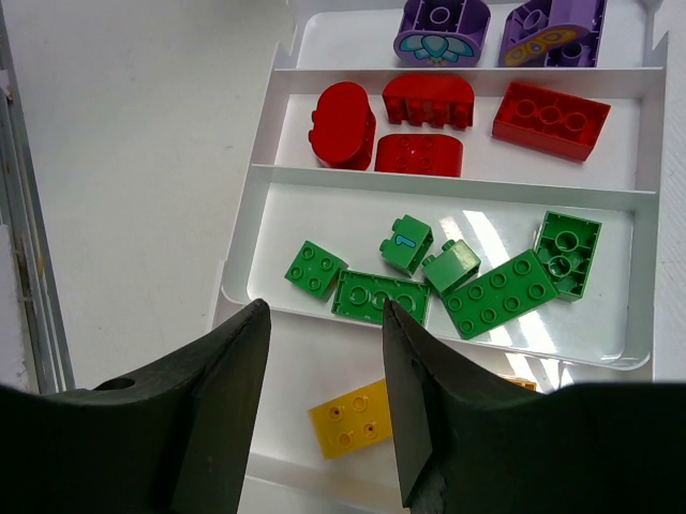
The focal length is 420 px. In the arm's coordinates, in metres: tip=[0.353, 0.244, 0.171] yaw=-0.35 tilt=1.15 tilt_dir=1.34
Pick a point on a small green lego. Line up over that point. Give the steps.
Small green lego: pixel (408, 246)
Where the gripper would land: (386, 339)
Error right in the image ≈ 0.020 m
Error up in the image ≈ 0.056 m
Image right, in the arm's axes = (cos(yaw), sin(yaw)) = (cos(-0.35), sin(-0.35)) = (0.939, -0.343)
Image up, in the arm's axes = (-sin(yaw), cos(yaw)) = (0.343, 0.939)
Move = error right × image right + error up × image up = 0.020 × (0.939, -0.343) + 0.056 × (0.343, 0.939) = (0.038, 0.046) m
New position = tip + move = (0.353, 0.244) + (0.038, 0.046) = (0.391, 0.290) m
Distance to move = √(0.038² + 0.046²) = 0.060 m
Lined up before the move (within 0.02 m)? 0.060 ≥ 0.02, so no
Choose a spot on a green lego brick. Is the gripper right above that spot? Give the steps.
Green lego brick: pixel (518, 286)
Where the gripper would land: (386, 339)
Error right in the image ≈ 0.083 m
Error up in the image ≈ 0.028 m
Image right, in the arm's axes = (cos(yaw), sin(yaw)) = (cos(-0.35), sin(-0.35)) = (0.939, -0.343)
Image up, in the arm's axes = (-sin(yaw), cos(yaw)) = (0.343, 0.939)
Move = error right × image right + error up × image up = 0.083 × (0.939, -0.343) + 0.028 × (0.343, 0.939) = (0.088, -0.002) m
New position = tip + move = (0.353, 0.244) + (0.088, -0.002) = (0.441, 0.242) m
Distance to move = √(0.088² + (-0.002)²) = 0.088 m
Lined up (within 0.02 m)? 0.088 ≥ 0.02, so no
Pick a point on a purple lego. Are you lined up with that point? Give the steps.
Purple lego: pixel (442, 32)
Where the gripper would land: (386, 339)
Error right in the image ≈ 0.048 m
Error up in the image ≈ 0.201 m
Image right, in the arm's axes = (cos(yaw), sin(yaw)) = (cos(-0.35), sin(-0.35)) = (0.939, -0.343)
Image up, in the arm's axes = (-sin(yaw), cos(yaw)) = (0.343, 0.939)
Move = error right × image right + error up × image up = 0.048 × (0.939, -0.343) + 0.201 × (0.343, 0.939) = (0.114, 0.172) m
New position = tip + move = (0.353, 0.244) + (0.114, 0.172) = (0.467, 0.416) m
Distance to move = √(0.114² + 0.172²) = 0.206 m
Lined up (within 0.02 m)? 0.206 ≥ 0.02, so no
